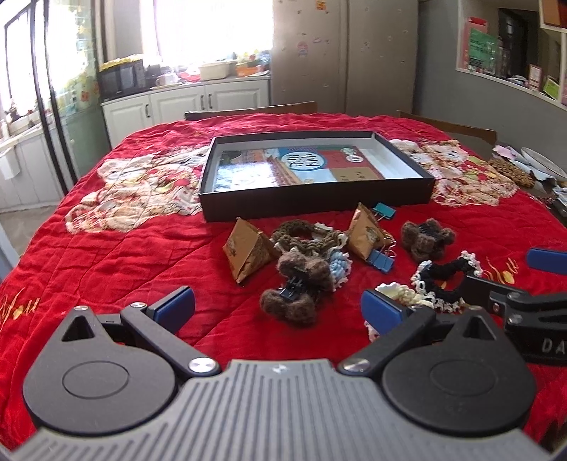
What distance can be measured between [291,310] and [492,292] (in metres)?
0.140

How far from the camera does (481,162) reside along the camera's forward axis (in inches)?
18.92

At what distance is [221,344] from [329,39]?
157.1 cm

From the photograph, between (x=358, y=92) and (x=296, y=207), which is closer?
(x=296, y=207)

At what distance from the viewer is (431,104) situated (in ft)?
4.335

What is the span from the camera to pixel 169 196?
366 millimetres

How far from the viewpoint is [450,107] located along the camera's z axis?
1.158 meters

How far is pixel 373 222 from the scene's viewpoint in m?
0.264

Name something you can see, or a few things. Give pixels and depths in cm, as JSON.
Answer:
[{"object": "red-covered desk", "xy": [117, 255], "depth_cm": 26.8}]

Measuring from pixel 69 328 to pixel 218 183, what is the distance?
330mm

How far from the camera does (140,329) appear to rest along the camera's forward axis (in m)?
0.075

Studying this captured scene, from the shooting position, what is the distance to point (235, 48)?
6.013 feet

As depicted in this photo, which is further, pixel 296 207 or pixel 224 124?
pixel 224 124

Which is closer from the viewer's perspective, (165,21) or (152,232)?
(152,232)

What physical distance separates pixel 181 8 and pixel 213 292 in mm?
2513

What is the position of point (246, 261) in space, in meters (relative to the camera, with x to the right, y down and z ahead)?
(-0.030, 0.032, 0.232)

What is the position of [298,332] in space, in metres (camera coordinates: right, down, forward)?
(0.014, 0.083, 0.194)

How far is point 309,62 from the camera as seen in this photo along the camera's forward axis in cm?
129.6
